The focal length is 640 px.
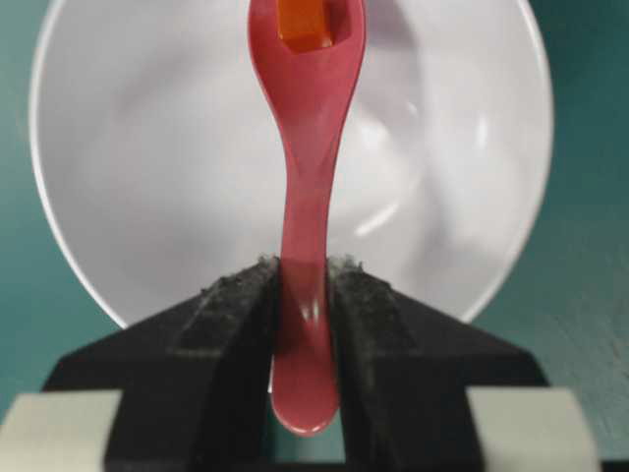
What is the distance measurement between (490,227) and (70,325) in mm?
193

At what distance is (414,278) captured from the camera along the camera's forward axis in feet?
0.687

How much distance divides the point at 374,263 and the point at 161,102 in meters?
0.093

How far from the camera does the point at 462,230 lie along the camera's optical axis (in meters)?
0.200

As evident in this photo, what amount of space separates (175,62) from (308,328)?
0.116 metres

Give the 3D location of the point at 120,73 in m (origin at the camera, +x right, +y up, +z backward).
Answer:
(-0.061, 0.056, -0.207)

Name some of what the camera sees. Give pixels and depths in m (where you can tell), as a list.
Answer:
- handle (313, 147): 0.165 m
- block (313, 20)

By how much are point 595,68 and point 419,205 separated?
0.077m

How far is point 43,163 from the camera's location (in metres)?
0.196

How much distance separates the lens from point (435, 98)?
20.6cm

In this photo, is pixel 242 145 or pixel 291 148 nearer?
pixel 291 148

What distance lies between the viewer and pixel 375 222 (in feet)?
0.753

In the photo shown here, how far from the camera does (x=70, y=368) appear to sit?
0.265 feet

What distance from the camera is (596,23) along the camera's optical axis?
0.216 metres

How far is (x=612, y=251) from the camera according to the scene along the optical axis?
0.232 meters

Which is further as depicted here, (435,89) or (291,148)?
(435,89)

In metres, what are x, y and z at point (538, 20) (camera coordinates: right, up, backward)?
(0.079, 0.078, -0.220)
